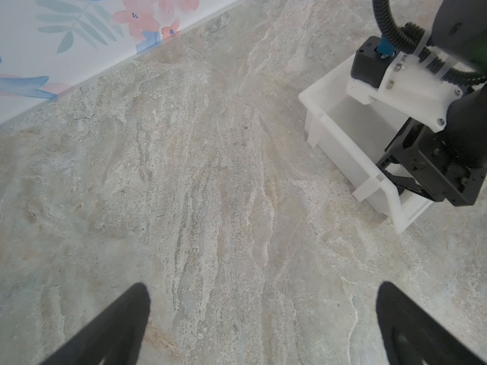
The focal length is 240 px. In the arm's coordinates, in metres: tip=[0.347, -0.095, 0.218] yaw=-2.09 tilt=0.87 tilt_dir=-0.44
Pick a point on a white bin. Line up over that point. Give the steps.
White bin: at (332, 130)
Spot straight below the gripper: (280, 270)
Offset right in the image ≈ 0.063 m
Offset up in the image ≈ 0.132 m
Image right, in the arm's axes = (cos(yaw), sin(yaw)) = (cos(-2.09), sin(-2.09)) = (-0.496, -0.868)
Image up, in the arm's axes = (-sin(yaw), cos(yaw)) = (0.868, -0.496)
Move = offset right × image right + offset up × image up = 0.063 × (-0.496, -0.868) + 0.132 × (0.868, -0.496) = (0.083, -0.120) m
Goal = tip + move = (0.347, -0.095) + (0.083, -0.120) = (0.430, -0.215) m
Length of the move = √(0.083² + (-0.120)²) = 0.146 m
Lined up before the move (within 0.02 m)? 0.146 ≥ 0.02, so no
